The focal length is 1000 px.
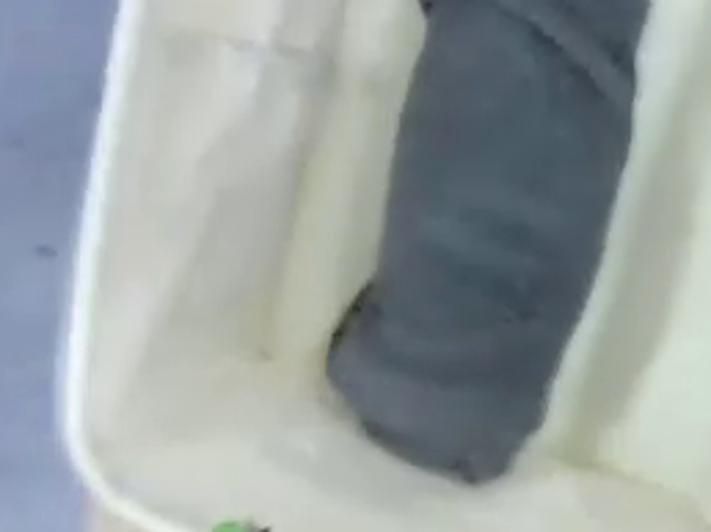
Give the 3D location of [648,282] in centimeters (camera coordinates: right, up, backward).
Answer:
(11.2, -0.6, -37.1)

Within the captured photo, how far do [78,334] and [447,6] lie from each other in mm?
157

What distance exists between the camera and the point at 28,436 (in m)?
1.659

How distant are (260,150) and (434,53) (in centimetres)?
8.3

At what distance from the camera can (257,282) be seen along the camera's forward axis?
16.12 inches

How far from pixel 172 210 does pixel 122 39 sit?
2.81 inches

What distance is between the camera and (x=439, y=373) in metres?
0.336

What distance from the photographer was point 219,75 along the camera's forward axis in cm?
33.2

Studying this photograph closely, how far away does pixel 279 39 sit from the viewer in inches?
13.93

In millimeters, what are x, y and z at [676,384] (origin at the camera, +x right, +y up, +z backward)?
(125, -47, -376)

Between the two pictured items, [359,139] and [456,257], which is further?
[359,139]

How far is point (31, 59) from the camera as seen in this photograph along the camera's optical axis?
1.514m

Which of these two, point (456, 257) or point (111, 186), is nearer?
point (111, 186)

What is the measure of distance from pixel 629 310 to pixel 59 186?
4.293 feet

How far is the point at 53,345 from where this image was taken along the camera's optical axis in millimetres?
1604

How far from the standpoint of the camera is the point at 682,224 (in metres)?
0.362

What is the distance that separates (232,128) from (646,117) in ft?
0.498

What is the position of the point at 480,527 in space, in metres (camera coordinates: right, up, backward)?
(0.043, -0.093, -0.344)

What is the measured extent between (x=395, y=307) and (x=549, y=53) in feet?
0.330

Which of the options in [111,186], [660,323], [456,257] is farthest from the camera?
[660,323]

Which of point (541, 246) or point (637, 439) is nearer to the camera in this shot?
point (541, 246)

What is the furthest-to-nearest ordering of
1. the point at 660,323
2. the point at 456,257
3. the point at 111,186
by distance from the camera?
the point at 660,323, the point at 456,257, the point at 111,186

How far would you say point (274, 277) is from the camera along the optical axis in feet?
1.376
